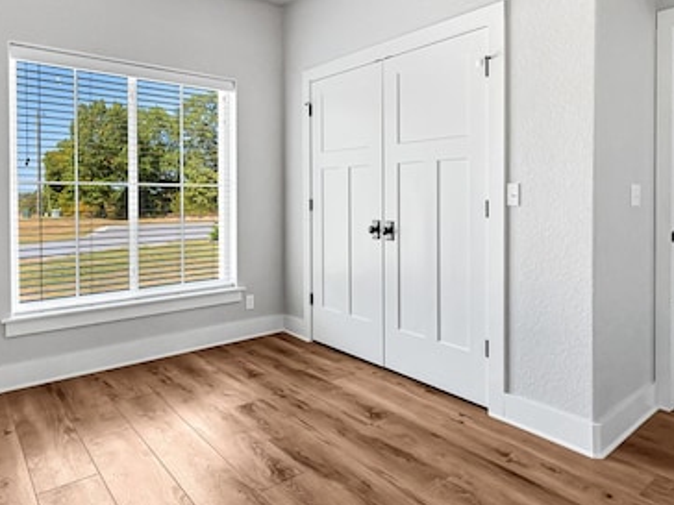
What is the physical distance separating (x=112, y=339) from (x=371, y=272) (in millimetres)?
1842

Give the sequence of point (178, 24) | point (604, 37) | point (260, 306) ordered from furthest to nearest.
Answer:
point (260, 306) > point (178, 24) > point (604, 37)

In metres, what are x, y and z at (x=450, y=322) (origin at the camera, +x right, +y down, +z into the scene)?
(0.66, 0.40, 2.97)

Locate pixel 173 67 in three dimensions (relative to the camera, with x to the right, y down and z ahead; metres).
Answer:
(-1.21, -1.37, 3.40)

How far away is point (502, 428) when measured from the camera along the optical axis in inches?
103

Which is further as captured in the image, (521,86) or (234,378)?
(234,378)

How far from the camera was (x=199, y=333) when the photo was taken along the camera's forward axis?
3.76 meters

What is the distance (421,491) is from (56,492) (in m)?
1.45

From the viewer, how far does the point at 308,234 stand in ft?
13.0

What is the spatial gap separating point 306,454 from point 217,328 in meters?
1.76

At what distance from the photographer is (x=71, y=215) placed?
123 inches

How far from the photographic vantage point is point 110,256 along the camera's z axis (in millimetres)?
3338

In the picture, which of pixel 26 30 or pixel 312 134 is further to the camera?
pixel 312 134

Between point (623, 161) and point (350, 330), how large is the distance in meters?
2.06

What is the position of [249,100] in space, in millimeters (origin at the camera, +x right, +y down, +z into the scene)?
(-733, -1260, 3866)

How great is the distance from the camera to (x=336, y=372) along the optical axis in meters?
3.36

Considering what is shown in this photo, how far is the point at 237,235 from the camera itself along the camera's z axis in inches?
155

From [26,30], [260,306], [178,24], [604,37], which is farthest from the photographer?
[260,306]

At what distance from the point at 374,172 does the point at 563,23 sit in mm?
1456

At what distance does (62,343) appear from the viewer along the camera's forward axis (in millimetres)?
3132

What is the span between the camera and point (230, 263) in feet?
13.1

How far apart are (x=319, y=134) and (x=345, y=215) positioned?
2.30 ft

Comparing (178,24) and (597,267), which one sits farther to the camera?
(178,24)
